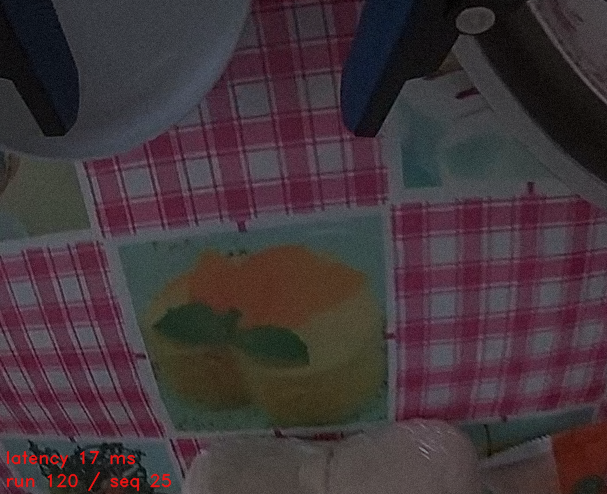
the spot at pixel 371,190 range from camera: 215 mm
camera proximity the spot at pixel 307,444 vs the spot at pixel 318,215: the spot at pixel 318,215
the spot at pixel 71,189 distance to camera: 214 mm
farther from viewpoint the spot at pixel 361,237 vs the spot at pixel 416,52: the spot at pixel 361,237
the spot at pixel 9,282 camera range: 233 mm
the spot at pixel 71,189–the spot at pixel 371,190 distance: 125 mm
